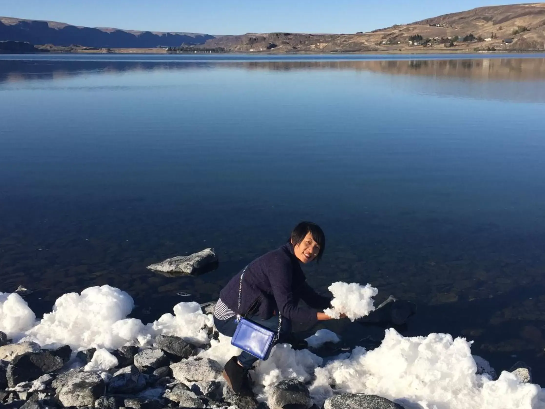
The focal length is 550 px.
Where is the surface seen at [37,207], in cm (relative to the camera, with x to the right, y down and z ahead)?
(-551, 8, 1322)

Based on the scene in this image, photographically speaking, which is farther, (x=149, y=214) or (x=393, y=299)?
(x=149, y=214)

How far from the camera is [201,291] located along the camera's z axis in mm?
9050

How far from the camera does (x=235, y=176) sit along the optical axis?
15.5m

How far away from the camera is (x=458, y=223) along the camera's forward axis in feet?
37.8

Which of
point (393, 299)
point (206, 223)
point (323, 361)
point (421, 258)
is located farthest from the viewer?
point (206, 223)

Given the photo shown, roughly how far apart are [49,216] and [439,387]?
982 cm

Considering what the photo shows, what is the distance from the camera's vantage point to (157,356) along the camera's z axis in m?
6.70

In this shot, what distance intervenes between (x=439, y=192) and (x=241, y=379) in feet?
30.3

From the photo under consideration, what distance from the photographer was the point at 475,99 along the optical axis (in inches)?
1206

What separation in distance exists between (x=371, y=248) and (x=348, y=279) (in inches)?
55.3

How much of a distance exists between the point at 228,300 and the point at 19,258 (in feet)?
19.9

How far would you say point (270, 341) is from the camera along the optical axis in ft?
18.8

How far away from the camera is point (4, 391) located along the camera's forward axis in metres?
6.16

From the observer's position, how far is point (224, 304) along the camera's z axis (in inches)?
242

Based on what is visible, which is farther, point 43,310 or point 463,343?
point 43,310

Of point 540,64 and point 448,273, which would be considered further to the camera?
point 540,64

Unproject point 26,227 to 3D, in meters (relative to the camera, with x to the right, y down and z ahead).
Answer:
(-5.23, 0.50, 12.00)

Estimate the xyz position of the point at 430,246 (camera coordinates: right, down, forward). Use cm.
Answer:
(302, 81, 1041)

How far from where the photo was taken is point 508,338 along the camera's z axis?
7.39 metres

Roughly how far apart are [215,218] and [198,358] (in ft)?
19.1

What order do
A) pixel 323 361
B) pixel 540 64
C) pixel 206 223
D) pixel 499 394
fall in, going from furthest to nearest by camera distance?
pixel 540 64 → pixel 206 223 → pixel 323 361 → pixel 499 394

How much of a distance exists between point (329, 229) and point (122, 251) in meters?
4.13
